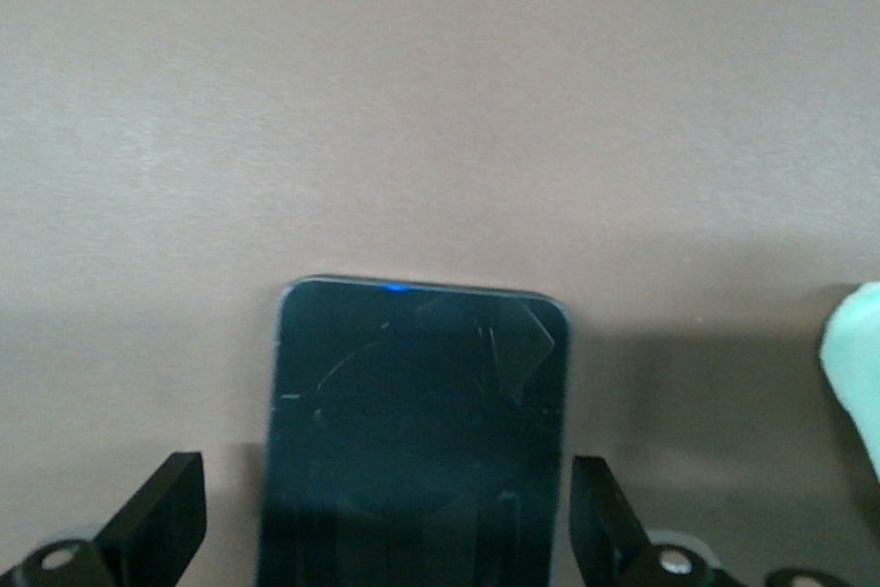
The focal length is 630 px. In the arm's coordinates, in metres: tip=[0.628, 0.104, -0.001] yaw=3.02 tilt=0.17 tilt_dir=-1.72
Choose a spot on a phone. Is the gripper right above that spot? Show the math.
Phone: pixel (411, 444)
Going straight down, the gripper lands at: (393, 471)
Offset right in the picture: about 0.005 m
Offset up in the picture: about 0.009 m
Picture right, in the arm's axes = (cos(yaw), sin(yaw)) = (cos(3.02), sin(3.02)) = (-0.993, 0.121)
Picture up, in the arm's axes = (-sin(yaw), cos(yaw)) = (-0.121, -0.993)
Move = offset right * picture right + offset up * picture up = 0.005 * (-0.993, 0.121) + 0.009 * (-0.121, -0.993) = (-0.006, -0.008) m
Target = tip + move = (0.628, 0.104) + (-0.006, -0.008) = (0.622, 0.096) m
Length of the move = sqrt((-0.006)^2 + (-0.008)^2) = 0.010 m
Lined up (within 0.02 m)? 0.010 < 0.02, so yes
